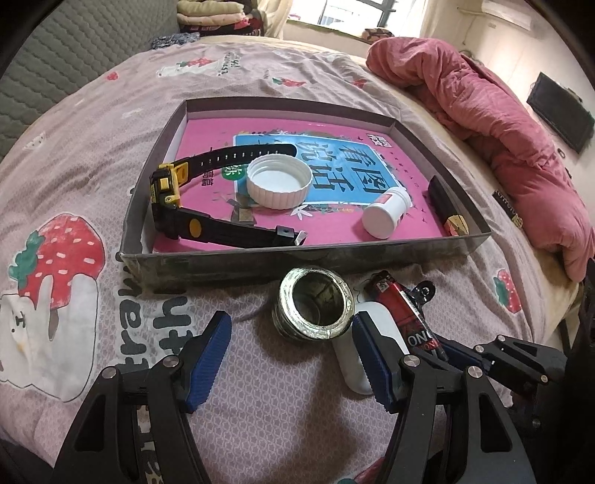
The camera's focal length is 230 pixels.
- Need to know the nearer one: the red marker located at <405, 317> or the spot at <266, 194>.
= red marker located at <405, 317>
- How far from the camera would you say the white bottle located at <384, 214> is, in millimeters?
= 151
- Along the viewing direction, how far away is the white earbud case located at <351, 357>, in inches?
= 4.5
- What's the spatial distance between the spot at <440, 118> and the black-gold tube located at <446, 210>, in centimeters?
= 67.7
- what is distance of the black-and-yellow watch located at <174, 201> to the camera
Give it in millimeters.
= 111
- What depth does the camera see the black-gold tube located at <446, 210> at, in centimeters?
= 19.2
